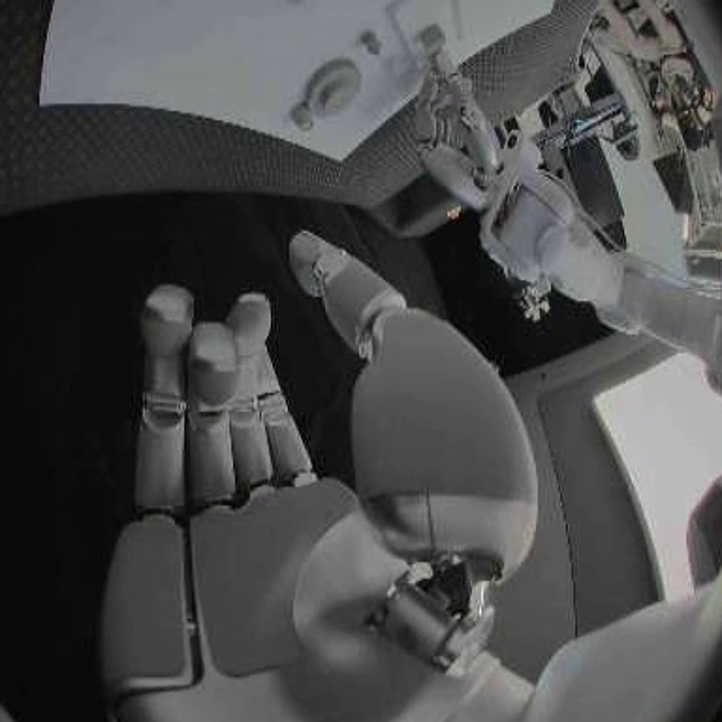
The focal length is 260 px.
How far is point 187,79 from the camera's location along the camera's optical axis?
109 mm

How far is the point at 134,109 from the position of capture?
9.7 cm

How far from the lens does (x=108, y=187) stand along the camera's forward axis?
13.0 cm

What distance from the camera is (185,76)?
10.5 centimetres

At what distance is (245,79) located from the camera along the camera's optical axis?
0.465 feet

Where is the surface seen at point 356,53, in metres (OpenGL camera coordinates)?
(0.007, 0.234, -0.173)

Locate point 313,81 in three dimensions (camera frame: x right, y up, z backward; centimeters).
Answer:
(-3.8, 21.7, -18.4)

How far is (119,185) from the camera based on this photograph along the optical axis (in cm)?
14.1

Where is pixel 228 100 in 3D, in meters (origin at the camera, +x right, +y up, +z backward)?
(-0.107, 0.180, -0.151)

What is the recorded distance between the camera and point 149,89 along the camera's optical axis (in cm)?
9.3

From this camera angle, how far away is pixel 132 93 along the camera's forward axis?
85 millimetres

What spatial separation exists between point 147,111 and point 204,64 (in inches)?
2.10

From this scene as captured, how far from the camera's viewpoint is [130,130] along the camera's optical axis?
0.108 metres
